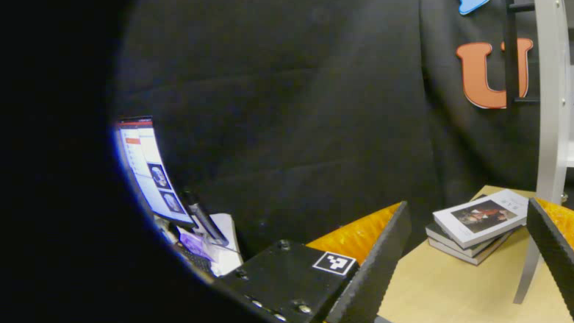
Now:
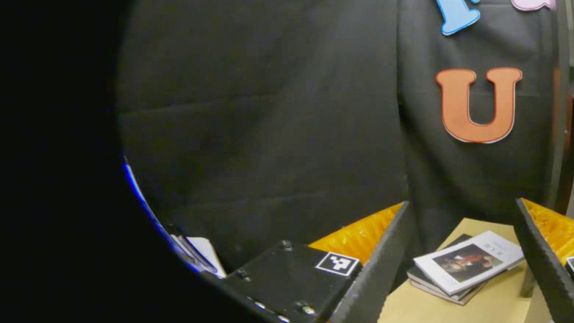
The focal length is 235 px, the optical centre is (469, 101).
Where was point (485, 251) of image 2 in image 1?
[501, 206]
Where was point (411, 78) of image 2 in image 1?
[434, 53]
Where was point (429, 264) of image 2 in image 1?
[447, 218]
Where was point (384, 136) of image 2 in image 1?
[410, 105]
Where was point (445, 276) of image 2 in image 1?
[461, 227]
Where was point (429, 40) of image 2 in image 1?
[448, 20]
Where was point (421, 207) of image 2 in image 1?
[444, 174]
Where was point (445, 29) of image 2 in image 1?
[462, 9]
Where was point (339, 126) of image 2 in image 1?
[370, 95]
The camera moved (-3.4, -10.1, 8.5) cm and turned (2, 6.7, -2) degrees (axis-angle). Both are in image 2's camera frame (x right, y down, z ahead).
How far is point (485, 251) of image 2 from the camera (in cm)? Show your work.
Same point in image 1: (501, 206)
Lens distortion: too large to triangulate
Depth ≈ 51.3 cm
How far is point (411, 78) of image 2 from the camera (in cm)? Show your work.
Same point in image 1: (434, 53)
Lens distortion: too large to triangulate
Depth ≈ 85.0 cm
